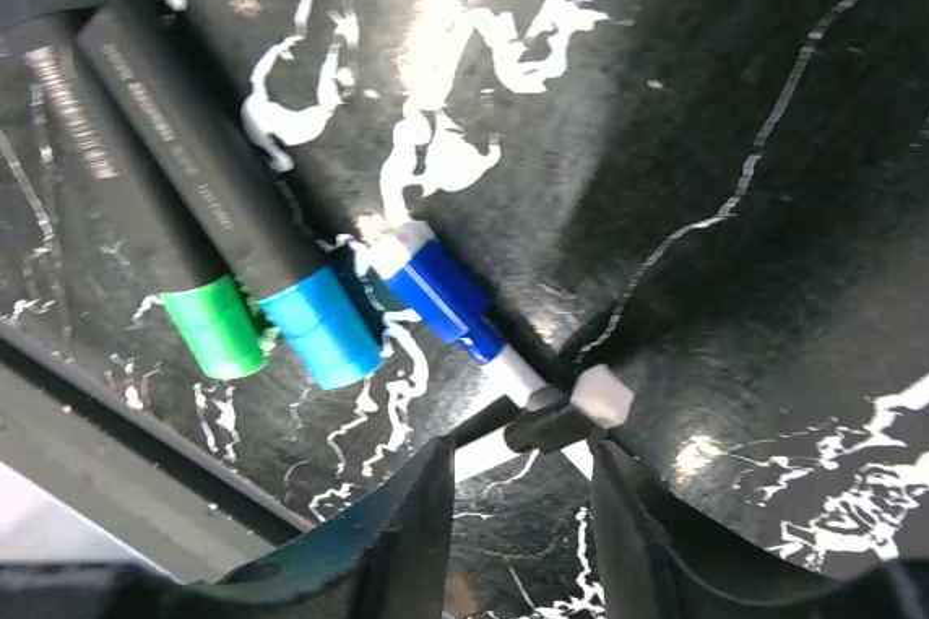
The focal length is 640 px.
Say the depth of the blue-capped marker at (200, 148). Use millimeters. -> I'd estimate 155mm.
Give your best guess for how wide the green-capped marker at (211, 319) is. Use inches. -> Maybe 0.9in.
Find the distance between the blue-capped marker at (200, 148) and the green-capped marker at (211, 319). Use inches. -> Around 2.3in.
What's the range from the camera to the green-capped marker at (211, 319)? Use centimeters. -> 19.5cm or so.
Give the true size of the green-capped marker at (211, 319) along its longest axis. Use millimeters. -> I'd say 31mm.
